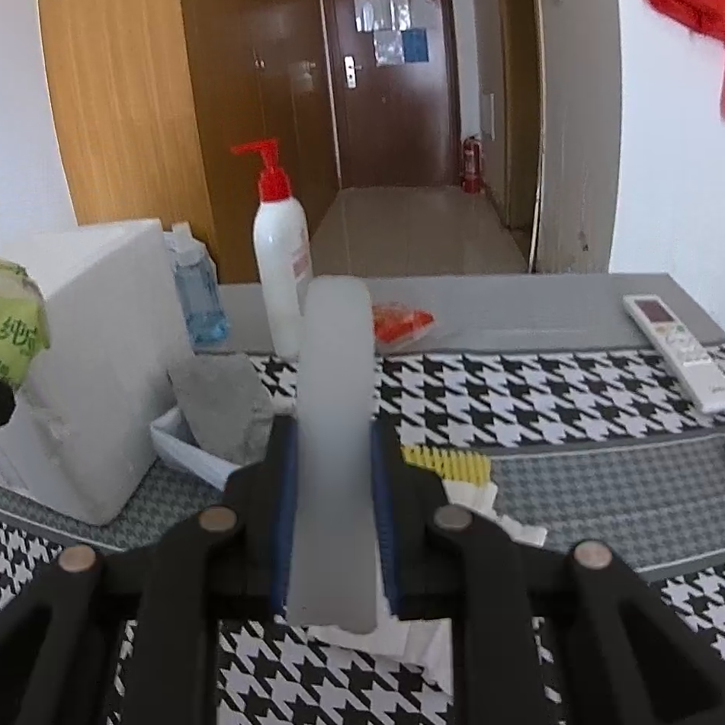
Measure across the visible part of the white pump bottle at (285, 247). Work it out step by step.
Physical size ≈ 5.0 cm
Edges: (254, 253), (308, 243)
Apparent size = √((308 − 254)² + (253 − 243)²) = 55 px
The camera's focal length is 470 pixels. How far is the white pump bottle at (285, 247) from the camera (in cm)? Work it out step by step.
Distance = focal length × physical size / apparent size = 470 × 5.0 / 55 = 42.7 cm
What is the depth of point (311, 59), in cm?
287.8
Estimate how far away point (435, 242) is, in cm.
268.2
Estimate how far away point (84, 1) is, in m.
1.160
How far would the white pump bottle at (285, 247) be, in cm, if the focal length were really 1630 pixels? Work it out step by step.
Distance = focal length × physical size / apparent size = 1630 × 5.0 / 55 = 148.2 cm
